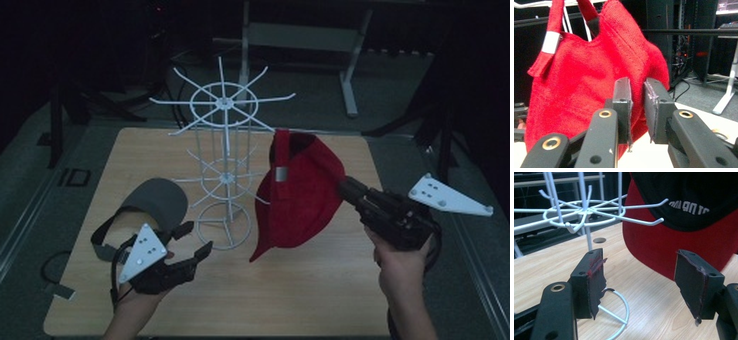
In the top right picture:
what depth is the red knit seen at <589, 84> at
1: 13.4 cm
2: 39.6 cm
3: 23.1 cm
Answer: 1
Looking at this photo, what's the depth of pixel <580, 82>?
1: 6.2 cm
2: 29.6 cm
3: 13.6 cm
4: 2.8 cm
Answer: 3
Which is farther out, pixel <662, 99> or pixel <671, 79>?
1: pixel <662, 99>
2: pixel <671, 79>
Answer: 2
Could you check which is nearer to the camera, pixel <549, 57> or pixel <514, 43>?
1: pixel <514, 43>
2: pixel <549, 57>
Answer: 2
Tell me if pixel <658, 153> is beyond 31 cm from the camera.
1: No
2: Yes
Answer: 2
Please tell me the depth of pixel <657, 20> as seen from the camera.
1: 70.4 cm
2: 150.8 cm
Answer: 2
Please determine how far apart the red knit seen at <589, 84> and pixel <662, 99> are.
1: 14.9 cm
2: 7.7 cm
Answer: 2
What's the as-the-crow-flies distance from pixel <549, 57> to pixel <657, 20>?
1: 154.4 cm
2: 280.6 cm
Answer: 1
